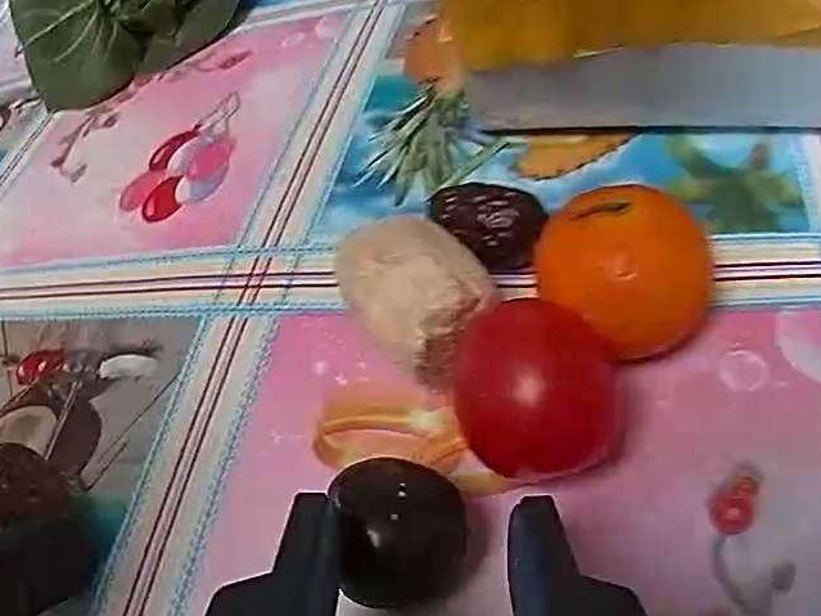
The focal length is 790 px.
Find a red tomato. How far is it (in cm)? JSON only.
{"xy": [538, 401], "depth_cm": 12.6}
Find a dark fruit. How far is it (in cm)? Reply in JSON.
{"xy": [402, 524], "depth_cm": 12.5}
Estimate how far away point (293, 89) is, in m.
0.25
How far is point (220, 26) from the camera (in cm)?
29.8
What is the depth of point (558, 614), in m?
0.09
